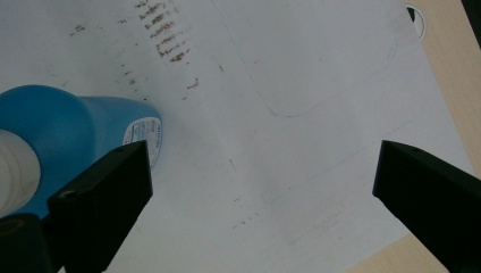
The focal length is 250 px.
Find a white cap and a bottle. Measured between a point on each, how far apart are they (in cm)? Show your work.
White cap: pixel (18, 159), depth ≈ 8.5 cm
Bottle: pixel (62, 127), depth ≈ 10.4 cm
Gap across the image ≈ 1.2 cm
Depth gap = 10.4 − 8.5 = 1.9 cm
Distance = √(gap across the image² + depth gap²) = √(1.2² + 1.9²) = 2.2 cm
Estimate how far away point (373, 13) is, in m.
0.282
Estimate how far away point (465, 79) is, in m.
0.296
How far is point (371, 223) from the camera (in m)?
0.294
